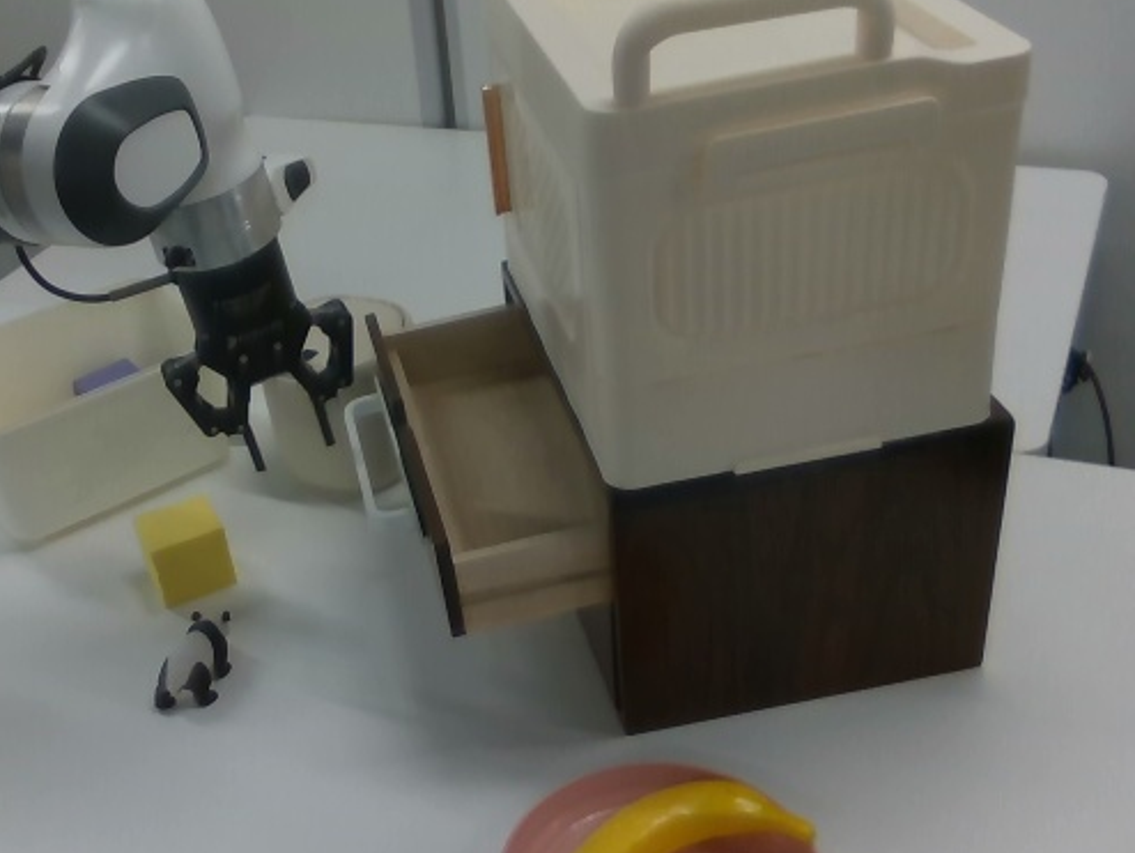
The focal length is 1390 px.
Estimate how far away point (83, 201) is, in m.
0.78
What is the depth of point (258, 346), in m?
0.97
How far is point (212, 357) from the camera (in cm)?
96.4
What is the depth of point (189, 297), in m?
0.93
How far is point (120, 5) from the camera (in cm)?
80.4
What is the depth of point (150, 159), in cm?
79.5
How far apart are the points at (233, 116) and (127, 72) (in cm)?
8.6
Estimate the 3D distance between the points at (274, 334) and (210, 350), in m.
0.05
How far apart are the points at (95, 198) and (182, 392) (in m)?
0.22
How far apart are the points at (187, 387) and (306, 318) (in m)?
0.10
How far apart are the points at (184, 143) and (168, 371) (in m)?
0.20
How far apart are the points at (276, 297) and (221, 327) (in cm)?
4.2
